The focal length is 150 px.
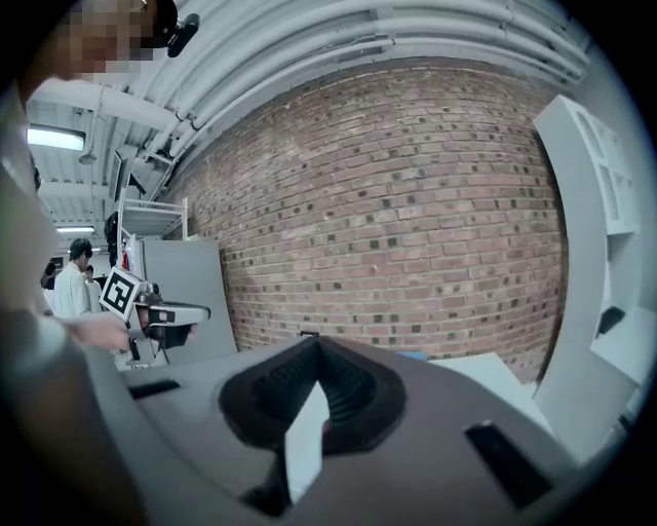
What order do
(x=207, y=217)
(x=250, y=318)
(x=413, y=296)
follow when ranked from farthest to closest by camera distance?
1. (x=207, y=217)
2. (x=250, y=318)
3. (x=413, y=296)

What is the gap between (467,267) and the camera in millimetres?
524

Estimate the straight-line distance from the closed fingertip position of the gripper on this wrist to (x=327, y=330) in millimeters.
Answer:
746

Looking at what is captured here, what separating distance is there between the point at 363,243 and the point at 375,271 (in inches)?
5.31

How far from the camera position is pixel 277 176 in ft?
2.668

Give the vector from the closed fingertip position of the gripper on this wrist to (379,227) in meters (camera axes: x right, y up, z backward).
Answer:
(0.258, 0.207, -0.545)

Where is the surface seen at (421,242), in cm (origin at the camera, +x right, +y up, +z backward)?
(42.2, 8.4, -59.3)

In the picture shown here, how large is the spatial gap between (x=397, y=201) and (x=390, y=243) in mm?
188

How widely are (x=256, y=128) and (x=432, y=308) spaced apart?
152.4 centimetres

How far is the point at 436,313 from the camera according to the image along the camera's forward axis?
0.586m

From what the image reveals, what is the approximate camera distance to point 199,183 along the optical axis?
3.703ft

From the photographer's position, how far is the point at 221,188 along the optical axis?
3.298 ft

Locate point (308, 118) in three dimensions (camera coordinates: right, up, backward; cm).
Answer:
(-8.0, 84.1, -71.3)

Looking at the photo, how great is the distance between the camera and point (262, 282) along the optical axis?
0.916m

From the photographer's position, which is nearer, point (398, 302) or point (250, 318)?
point (398, 302)

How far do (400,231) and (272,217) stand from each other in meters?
0.674

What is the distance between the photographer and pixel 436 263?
0.575 meters

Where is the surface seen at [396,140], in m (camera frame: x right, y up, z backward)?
(0.348, 0.572, -0.574)

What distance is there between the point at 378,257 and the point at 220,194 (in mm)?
1196

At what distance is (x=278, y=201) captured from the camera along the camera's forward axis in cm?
82.3

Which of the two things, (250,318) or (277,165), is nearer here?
(277,165)

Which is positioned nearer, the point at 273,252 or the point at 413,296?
the point at 413,296

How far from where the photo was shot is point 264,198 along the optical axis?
85.8 centimetres

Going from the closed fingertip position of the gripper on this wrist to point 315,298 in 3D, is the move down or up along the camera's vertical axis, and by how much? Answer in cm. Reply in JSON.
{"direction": "down", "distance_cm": 13.3}

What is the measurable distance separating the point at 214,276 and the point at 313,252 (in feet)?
2.330

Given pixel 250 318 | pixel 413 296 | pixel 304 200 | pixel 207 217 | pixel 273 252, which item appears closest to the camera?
pixel 413 296

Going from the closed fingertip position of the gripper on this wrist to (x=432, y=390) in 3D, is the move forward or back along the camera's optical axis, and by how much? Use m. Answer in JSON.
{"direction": "back", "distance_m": 0.064}
